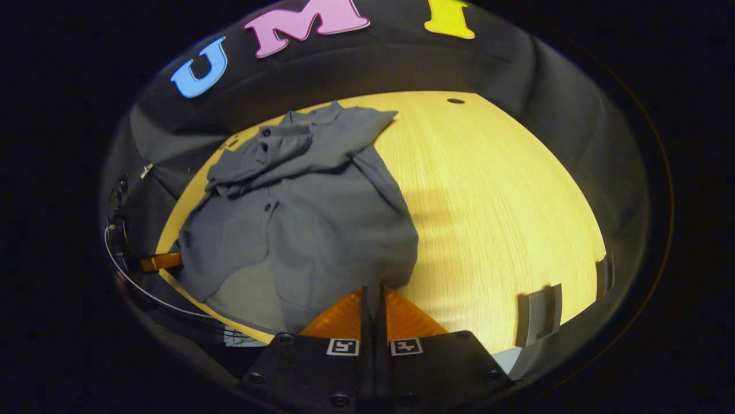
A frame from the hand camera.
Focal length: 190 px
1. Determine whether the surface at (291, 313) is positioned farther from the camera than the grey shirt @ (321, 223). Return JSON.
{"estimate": false}
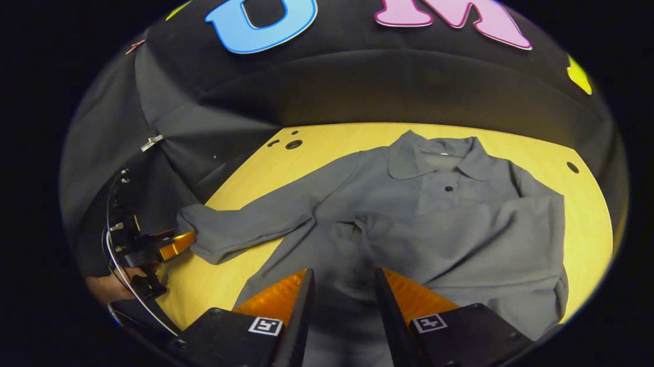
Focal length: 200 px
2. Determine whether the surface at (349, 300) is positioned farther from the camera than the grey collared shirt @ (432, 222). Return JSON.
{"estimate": false}
